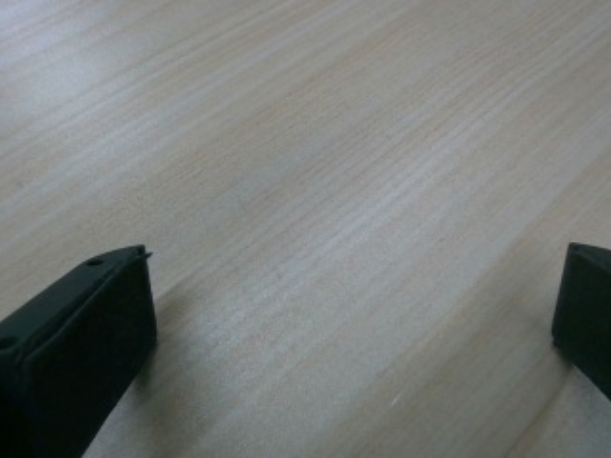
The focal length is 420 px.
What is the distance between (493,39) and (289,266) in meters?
0.126

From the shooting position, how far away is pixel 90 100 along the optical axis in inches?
5.82

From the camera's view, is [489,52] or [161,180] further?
[489,52]

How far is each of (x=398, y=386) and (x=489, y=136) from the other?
0.294 ft

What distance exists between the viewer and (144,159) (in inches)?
5.41

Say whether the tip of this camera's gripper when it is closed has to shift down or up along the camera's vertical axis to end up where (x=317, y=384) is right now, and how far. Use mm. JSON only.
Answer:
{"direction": "down", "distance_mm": 31}

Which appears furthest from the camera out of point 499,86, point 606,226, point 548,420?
point 499,86

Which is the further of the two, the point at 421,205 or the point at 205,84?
the point at 205,84

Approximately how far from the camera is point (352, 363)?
105mm

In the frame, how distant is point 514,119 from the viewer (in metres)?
0.143

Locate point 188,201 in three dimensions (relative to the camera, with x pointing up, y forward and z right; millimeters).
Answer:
(9, 129, -36)

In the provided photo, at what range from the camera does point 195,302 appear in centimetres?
11.4

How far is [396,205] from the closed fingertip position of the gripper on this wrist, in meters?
0.024

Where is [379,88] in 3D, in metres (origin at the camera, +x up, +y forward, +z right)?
(0.051, 0.150, 0.027)

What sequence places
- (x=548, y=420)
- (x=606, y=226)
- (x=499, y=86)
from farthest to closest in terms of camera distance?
(x=499, y=86), (x=606, y=226), (x=548, y=420)

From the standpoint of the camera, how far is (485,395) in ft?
0.332

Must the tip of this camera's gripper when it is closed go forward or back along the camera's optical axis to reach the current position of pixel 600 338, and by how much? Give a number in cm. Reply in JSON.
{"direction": "back", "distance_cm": 3.9}

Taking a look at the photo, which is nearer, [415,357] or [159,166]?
[415,357]

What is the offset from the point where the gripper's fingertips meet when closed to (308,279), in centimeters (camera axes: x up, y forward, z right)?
(-0.7, 0.3, -1.3)

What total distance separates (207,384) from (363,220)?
0.205 ft

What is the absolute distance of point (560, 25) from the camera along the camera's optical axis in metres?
0.166

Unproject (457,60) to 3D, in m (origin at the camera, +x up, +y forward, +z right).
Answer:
(0.065, 0.157, 0.059)

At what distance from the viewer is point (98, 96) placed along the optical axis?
14.9 centimetres

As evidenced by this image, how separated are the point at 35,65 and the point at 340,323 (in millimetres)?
146

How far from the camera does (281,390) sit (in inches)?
4.04

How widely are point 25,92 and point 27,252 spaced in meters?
0.066

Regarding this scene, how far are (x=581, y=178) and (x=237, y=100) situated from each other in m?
0.118
